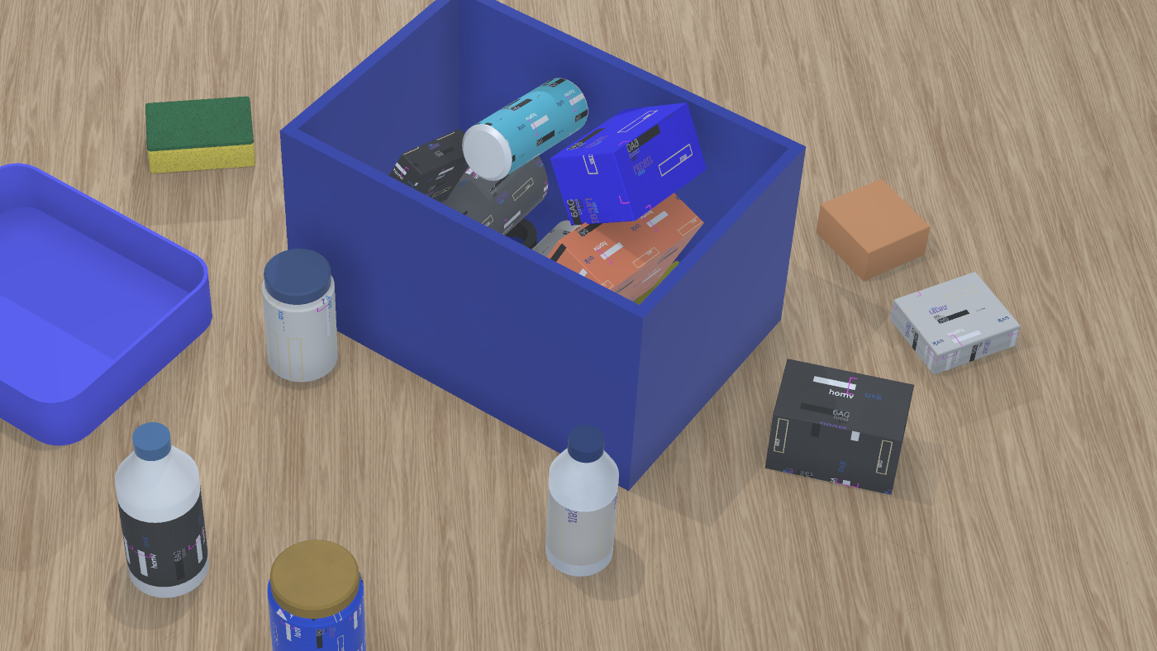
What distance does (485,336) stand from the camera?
6.912 ft

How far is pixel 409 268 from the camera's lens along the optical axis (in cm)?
211.2

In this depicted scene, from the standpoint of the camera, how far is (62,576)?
6.669ft

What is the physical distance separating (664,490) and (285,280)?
15.02 inches

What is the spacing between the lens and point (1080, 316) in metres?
2.29

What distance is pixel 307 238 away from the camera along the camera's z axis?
85.72 inches

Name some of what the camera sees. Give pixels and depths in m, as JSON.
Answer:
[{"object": "bottle", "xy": [161, 515], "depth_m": 1.943}, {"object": "jar", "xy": [316, 599], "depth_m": 1.873}]

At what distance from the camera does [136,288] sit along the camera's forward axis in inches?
89.12

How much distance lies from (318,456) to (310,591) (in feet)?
0.90

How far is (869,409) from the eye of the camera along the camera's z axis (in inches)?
82.67

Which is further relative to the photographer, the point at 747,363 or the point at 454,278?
the point at 747,363

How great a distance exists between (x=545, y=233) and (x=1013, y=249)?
0.46 metres

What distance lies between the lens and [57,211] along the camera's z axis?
231.5cm

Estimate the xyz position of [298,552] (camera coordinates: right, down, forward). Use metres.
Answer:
(-0.221, 0.179, 1.904)

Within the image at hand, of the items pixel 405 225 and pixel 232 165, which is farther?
pixel 232 165

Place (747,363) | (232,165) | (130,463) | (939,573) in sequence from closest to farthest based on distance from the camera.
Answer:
(130,463) < (939,573) < (747,363) < (232,165)

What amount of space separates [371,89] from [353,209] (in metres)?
0.14

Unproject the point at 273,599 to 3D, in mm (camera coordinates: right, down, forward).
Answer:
(-239, 215, 1892)
